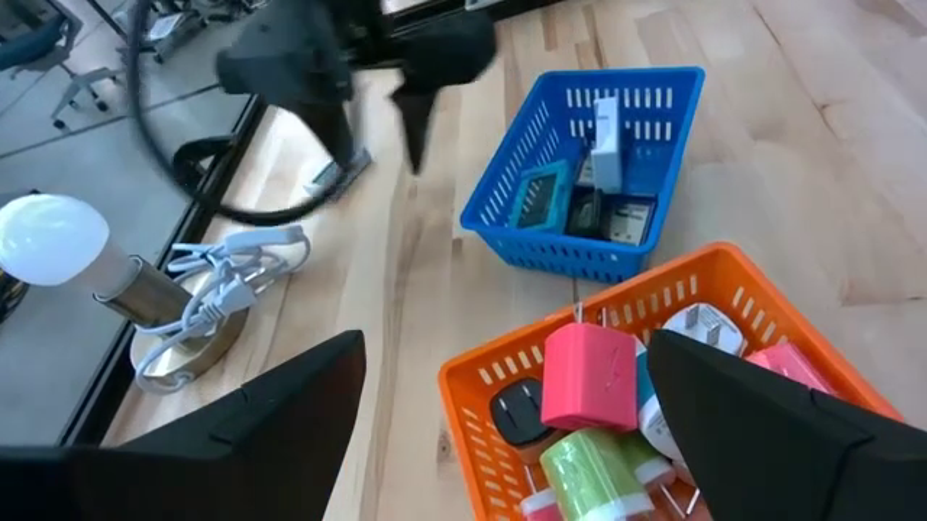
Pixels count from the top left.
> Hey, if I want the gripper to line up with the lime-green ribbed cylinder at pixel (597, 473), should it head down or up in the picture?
down
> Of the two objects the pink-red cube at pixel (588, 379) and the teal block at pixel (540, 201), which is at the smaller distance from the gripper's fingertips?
the pink-red cube
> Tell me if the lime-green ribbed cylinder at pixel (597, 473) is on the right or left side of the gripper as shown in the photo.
right
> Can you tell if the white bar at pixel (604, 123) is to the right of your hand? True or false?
true
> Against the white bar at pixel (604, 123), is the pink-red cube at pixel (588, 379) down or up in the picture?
down
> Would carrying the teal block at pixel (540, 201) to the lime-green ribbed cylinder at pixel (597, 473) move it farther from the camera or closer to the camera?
closer
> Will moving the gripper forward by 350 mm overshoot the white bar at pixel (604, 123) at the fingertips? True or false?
true
